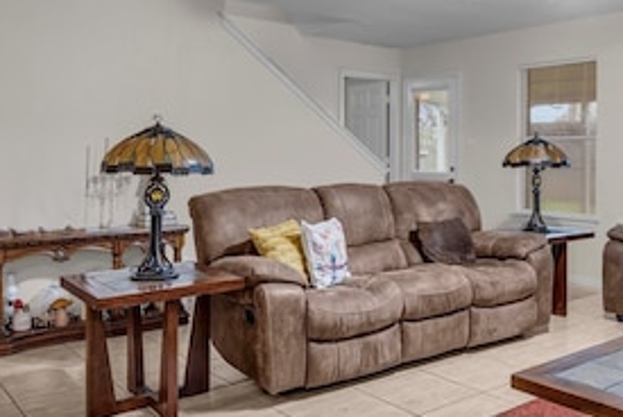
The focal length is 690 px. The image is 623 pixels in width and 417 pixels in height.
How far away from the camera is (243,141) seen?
18.5 ft

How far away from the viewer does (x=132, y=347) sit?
12.1 feet

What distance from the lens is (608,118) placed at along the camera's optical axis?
5.84 m

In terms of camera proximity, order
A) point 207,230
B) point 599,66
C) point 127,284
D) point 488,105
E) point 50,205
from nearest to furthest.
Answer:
point 127,284 → point 207,230 → point 50,205 → point 599,66 → point 488,105

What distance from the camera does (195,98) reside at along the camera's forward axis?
5.39m

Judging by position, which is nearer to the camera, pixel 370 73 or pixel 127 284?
pixel 127 284

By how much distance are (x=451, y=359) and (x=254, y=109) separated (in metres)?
2.65

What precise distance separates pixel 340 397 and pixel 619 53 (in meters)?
4.05

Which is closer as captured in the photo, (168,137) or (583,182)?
(168,137)

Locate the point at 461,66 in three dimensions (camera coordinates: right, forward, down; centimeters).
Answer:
(161, 719, -152)

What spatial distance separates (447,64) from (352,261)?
12.1 feet

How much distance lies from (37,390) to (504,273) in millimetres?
2715

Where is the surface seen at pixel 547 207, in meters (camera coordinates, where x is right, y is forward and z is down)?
(2.37, 6.72, -0.02)

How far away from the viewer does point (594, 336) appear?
4.53 m

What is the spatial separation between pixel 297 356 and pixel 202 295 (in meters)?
0.58

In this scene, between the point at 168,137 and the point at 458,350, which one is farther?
the point at 458,350

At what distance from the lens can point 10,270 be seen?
4.78m

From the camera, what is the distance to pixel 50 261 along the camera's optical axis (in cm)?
489

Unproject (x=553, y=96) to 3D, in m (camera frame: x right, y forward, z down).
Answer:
(2.38, 6.50, -1.10)

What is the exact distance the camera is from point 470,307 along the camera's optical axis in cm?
413

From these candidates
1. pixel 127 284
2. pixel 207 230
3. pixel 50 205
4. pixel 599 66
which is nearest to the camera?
pixel 127 284

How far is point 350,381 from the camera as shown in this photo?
12.3 ft

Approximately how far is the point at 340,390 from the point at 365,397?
163mm
